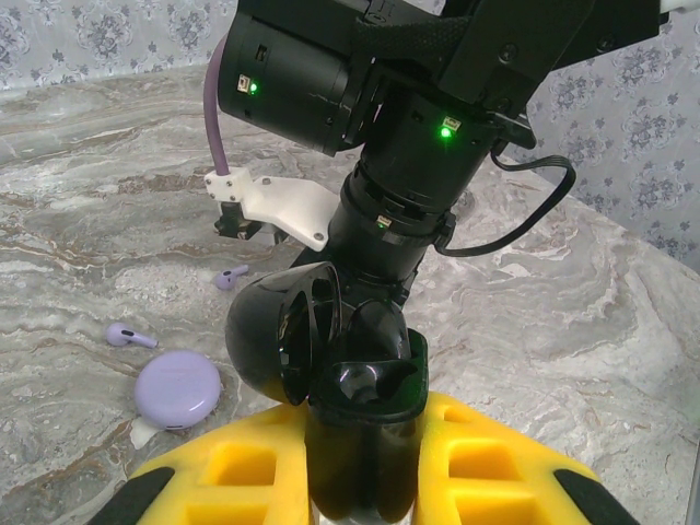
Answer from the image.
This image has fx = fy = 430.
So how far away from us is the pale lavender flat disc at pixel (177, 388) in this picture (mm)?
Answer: about 258 mm
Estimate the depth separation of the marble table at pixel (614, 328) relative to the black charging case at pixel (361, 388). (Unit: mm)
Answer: about 352 mm
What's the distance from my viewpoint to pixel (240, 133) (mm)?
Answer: about 501 mm
